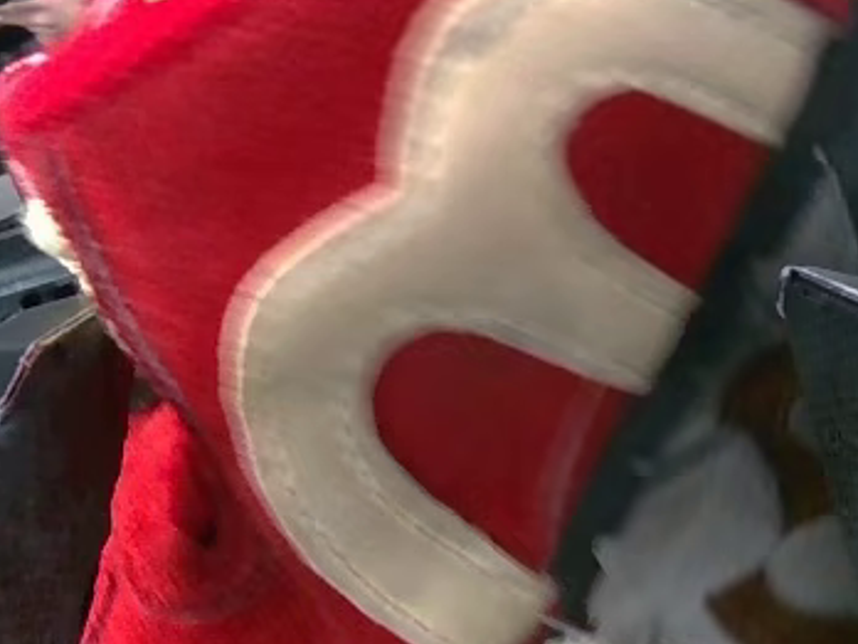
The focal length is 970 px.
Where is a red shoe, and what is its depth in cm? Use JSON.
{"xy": [405, 188], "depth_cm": 7.1}
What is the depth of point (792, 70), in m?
0.074
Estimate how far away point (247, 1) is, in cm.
6.8
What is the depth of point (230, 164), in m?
0.071
